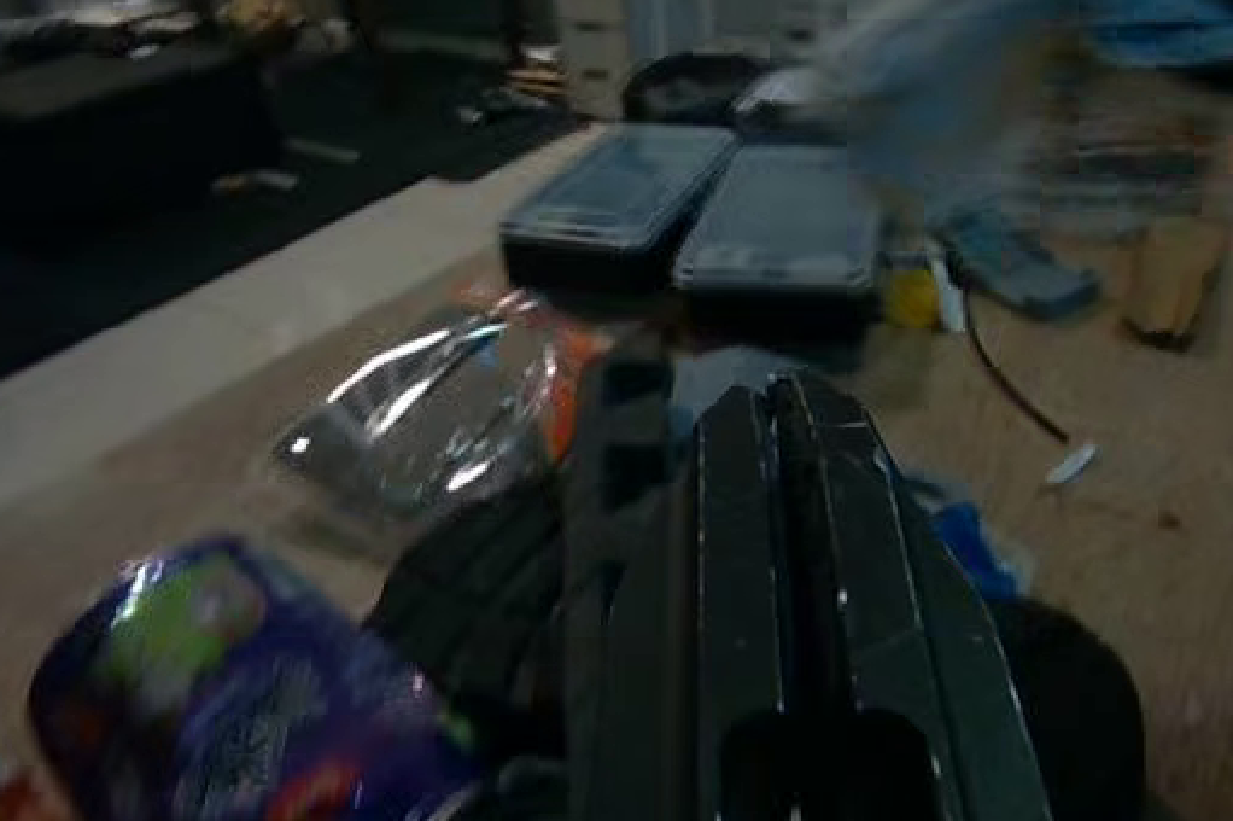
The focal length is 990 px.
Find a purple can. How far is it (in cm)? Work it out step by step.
Pixel: (223, 723)
Edge pixels: (30, 698), (442, 706)
Apparent size = √((442 - 30)² + (706 - 698)²) = 412 px
True size ≈ 9.1 cm
Distance = focal length × true size / apparent size = 990 × 9.1 / 412 = 21.9 cm
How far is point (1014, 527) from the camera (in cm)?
33.0
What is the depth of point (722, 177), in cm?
51.2
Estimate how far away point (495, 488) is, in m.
0.350
